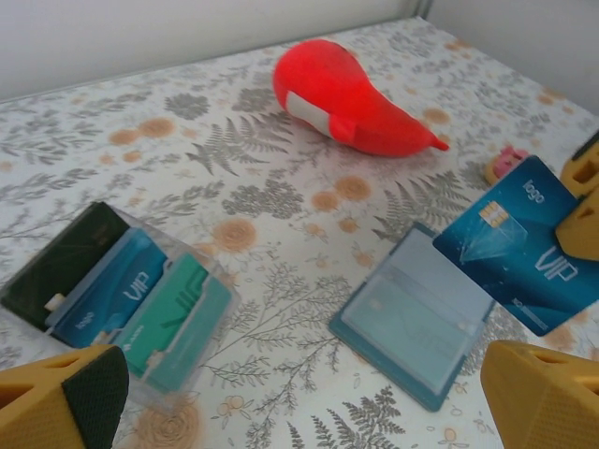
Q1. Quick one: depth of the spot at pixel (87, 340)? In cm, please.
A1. 23.7 cm

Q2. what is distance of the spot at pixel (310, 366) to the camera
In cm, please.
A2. 28.8 cm

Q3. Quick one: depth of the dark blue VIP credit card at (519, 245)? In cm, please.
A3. 16.2 cm

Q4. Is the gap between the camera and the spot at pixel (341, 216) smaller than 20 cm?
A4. no

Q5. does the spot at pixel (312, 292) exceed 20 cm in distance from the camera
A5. yes

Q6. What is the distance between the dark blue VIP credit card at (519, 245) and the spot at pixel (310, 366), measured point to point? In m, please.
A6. 0.184 m

